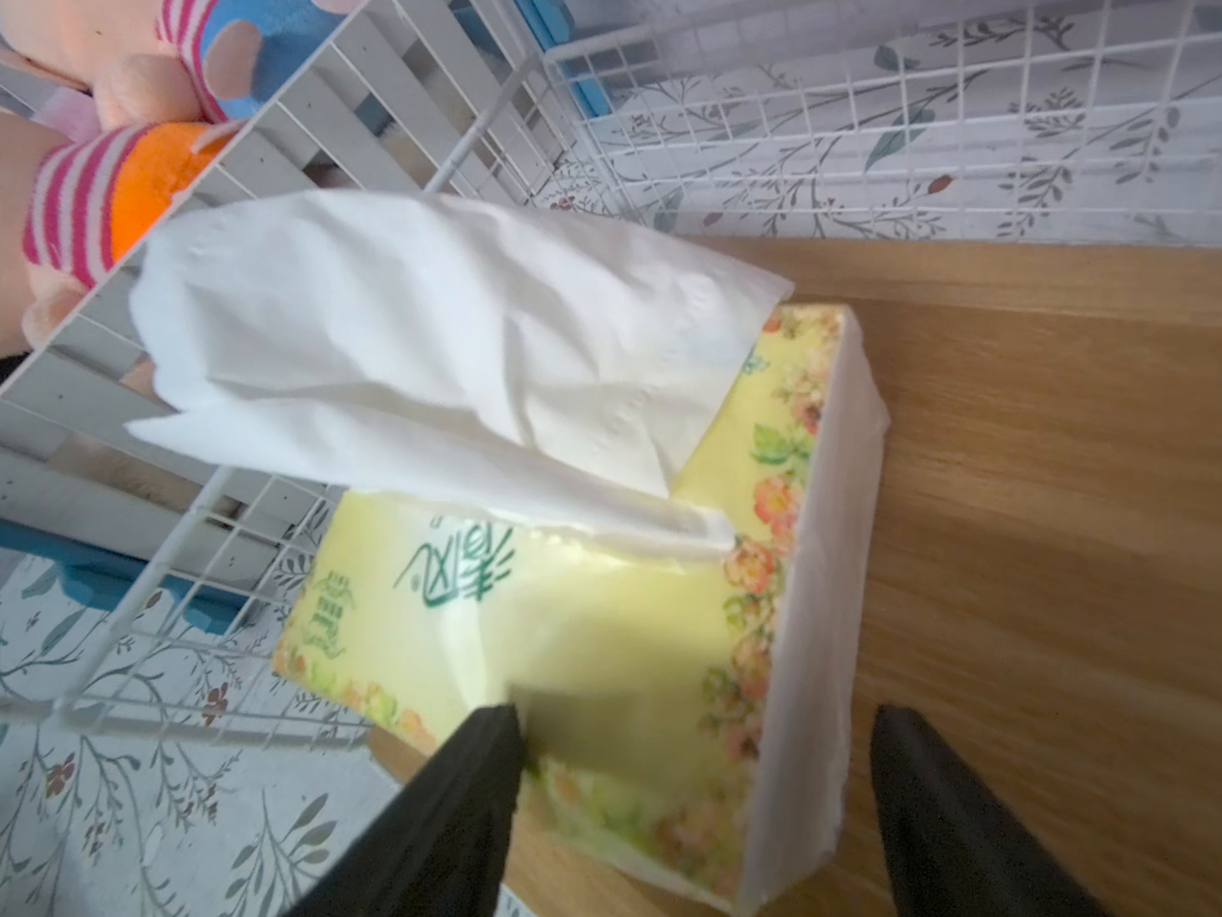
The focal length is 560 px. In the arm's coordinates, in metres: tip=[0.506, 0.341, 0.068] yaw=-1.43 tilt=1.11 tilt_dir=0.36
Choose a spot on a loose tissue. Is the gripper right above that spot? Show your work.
Loose tissue: at (435, 340)
Going straight down, the gripper lands at: (696, 744)
Error right in the image ~ -0.037 m
Error up in the image ~ 0.061 m
Image right, in the arm's axes = (cos(yaw), sin(yaw)) = (cos(-1.43), sin(-1.43)) = (0.140, -0.990)
Image up, in the arm's axes = (-sin(yaw), cos(yaw)) = (0.990, 0.140)
Move = error right * image right + error up * image up = -0.037 * (0.140, -0.990) + 0.061 * (0.990, 0.140) = (0.055, 0.045) m
Target = tip + move = (0.506, 0.341) + (0.055, 0.045) = (0.561, 0.386) m
Length of the move = sqrt(0.055**2 + 0.045**2) = 0.071 m
Lined up (within 0.02 m)? 0.071 >= 0.02, so no
